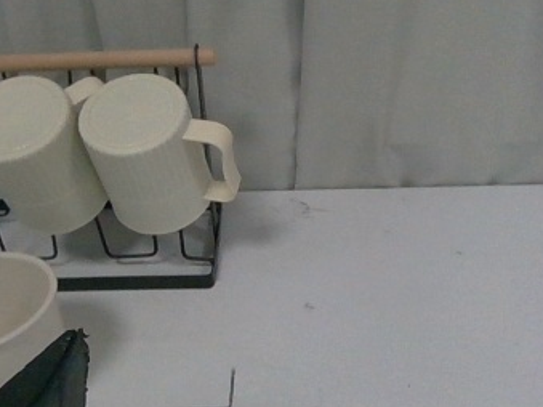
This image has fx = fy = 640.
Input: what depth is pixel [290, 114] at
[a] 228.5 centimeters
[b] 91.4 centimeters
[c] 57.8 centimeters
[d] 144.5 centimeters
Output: c
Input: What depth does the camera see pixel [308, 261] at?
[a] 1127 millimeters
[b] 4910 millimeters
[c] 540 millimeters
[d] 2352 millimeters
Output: c
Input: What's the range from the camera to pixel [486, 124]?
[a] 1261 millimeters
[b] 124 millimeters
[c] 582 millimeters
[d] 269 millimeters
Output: c
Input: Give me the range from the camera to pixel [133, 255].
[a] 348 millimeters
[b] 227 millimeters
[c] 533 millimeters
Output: c
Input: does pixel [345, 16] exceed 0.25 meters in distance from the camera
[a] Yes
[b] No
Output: a
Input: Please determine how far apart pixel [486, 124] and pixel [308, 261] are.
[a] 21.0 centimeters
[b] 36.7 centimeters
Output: a
